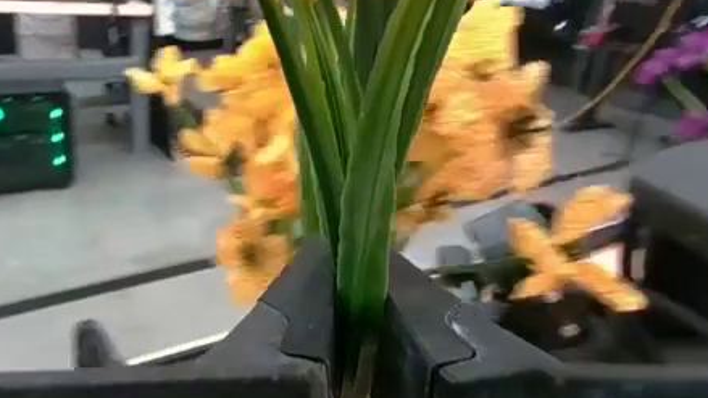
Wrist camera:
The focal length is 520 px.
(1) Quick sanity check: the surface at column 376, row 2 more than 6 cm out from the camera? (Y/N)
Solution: Y
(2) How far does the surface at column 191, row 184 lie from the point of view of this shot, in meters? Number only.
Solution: 2.790
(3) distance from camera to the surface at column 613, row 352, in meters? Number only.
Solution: 0.244
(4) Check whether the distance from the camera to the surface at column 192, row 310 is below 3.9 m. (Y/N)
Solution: Y
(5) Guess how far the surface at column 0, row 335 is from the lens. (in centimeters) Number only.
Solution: 164.0
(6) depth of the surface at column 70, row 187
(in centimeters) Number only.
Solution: 255.2
